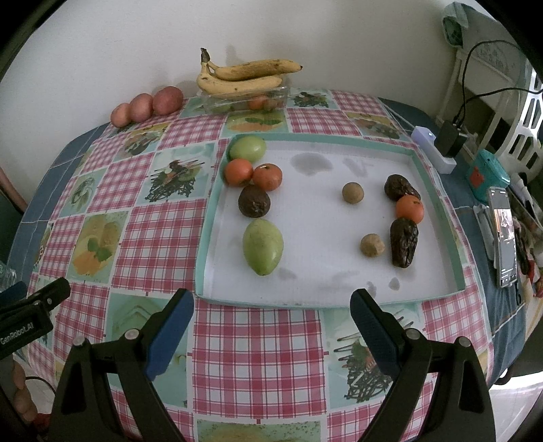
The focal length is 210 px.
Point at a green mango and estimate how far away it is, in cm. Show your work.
Position in the image: (263, 246)
Edges: (263, 219), (263, 275)
Size in pixels = 275 − 219 = 56 px
Actual size ≈ 5.3 cm
Depth = focal length × actual size ÷ size in pixels = 210 × 5.3 ÷ 56 = 19.9 cm
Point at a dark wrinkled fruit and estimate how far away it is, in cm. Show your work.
Position in the image: (254, 201)
Edges: (239, 195), (269, 210)
Size in pixels = √((269 − 239)² + (210 − 195)²) = 34 px
Actual size ≈ 3.7 cm
Depth = focal length × actual size ÷ size in pixels = 210 × 3.7 ÷ 34 = 22.9 cm
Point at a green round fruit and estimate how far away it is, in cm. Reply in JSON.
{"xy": [247, 148], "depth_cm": 25.8}
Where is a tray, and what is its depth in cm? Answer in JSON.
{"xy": [437, 201], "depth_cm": 21.9}
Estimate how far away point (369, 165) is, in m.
0.283
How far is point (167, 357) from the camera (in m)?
0.068
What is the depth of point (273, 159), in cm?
28.8
